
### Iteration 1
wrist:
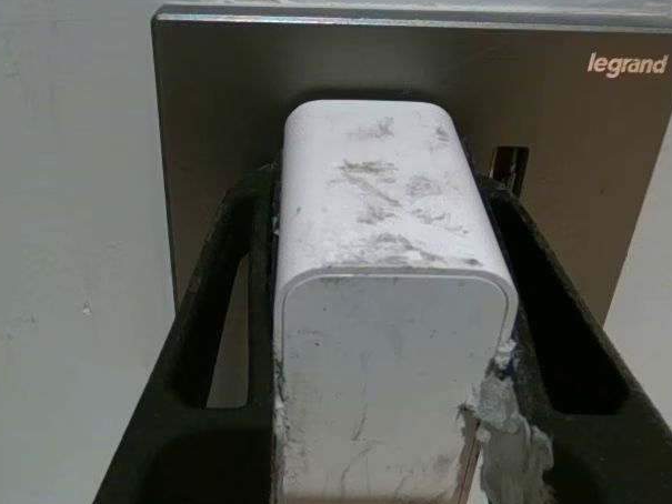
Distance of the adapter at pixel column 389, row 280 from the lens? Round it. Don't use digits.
Nine centimetres.


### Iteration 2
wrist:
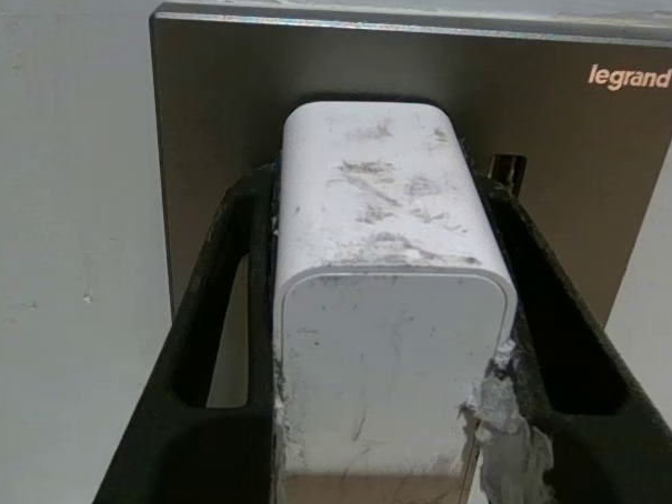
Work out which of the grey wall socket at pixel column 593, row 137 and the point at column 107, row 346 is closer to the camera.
The grey wall socket at pixel column 593, row 137.

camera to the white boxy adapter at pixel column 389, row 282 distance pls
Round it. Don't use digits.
Nine centimetres.


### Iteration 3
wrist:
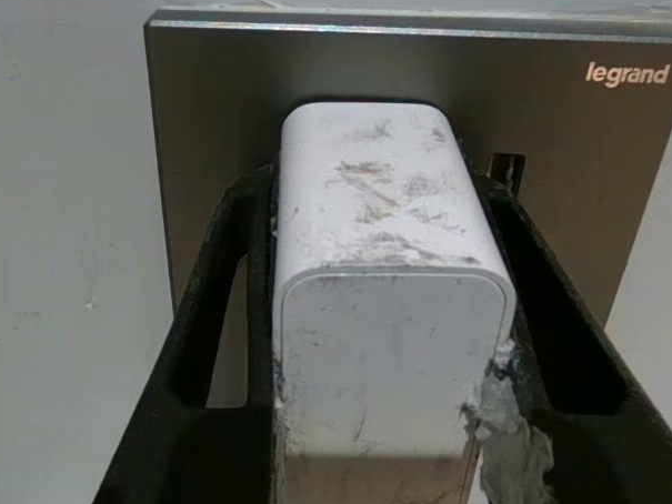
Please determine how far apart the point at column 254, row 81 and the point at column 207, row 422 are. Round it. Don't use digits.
Six centimetres.


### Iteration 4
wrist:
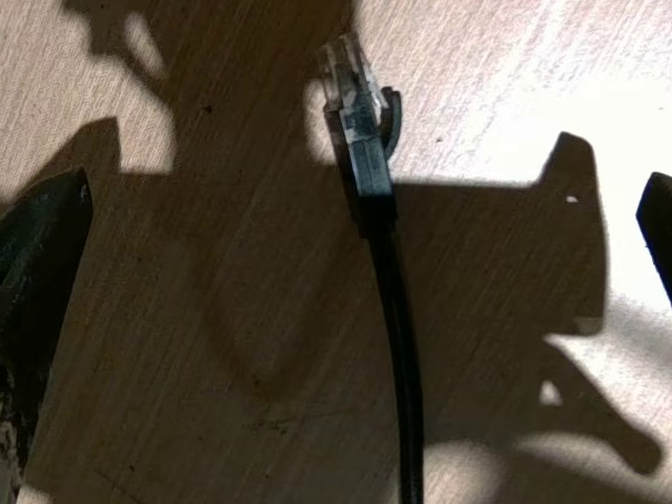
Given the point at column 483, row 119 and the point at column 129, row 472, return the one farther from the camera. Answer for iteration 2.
The point at column 483, row 119.


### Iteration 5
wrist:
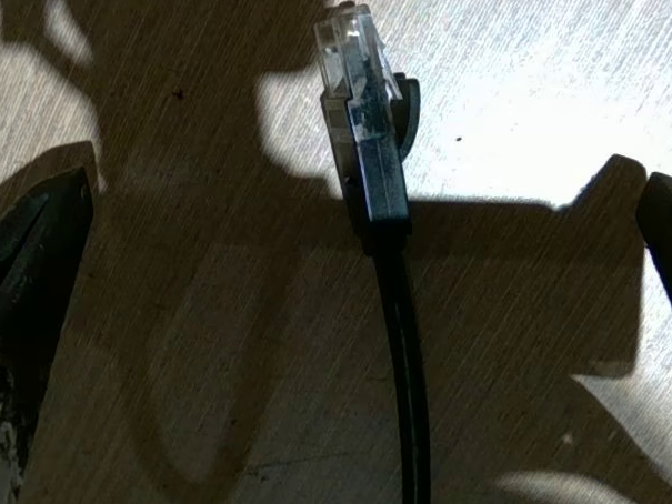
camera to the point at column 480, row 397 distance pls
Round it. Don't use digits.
Fifteen centimetres.

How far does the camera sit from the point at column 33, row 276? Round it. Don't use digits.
Nine centimetres.

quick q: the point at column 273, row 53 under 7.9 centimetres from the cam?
No.


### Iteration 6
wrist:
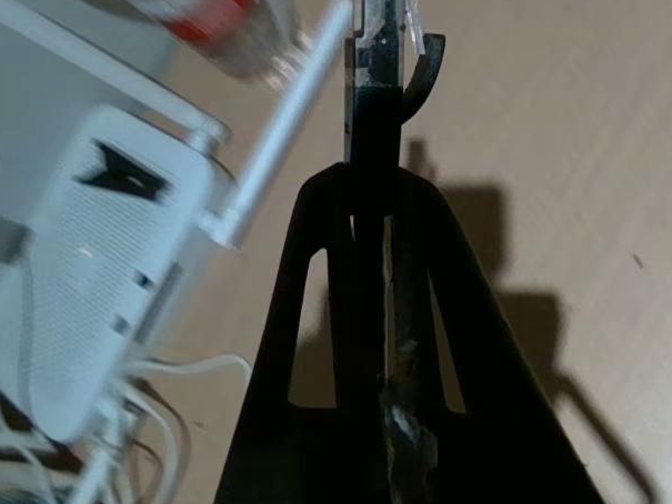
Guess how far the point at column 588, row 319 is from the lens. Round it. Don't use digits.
Thirty-six centimetres.

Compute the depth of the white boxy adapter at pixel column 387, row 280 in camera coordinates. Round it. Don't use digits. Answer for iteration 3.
Nine centimetres.

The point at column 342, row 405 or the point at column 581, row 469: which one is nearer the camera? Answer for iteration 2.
The point at column 581, row 469.

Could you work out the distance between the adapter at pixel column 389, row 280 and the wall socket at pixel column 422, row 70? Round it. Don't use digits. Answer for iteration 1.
Five centimetres.

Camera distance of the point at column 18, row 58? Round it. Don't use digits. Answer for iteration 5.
Thirteen centimetres.

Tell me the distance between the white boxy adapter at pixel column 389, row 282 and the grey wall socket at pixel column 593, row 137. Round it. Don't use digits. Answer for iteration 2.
Six centimetres.

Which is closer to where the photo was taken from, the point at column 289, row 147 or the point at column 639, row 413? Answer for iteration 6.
The point at column 639, row 413.

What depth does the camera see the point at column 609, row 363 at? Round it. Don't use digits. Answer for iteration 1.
Nine centimetres.

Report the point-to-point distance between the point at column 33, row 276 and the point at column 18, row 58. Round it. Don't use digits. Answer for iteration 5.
Five centimetres.

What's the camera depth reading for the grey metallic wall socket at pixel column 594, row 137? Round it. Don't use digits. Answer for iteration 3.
Twelve centimetres.

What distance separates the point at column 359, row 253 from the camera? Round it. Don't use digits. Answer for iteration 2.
Nine centimetres.

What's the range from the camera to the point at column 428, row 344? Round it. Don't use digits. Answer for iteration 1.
Nine centimetres.

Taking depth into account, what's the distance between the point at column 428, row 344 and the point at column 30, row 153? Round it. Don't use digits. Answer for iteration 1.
Eight centimetres.

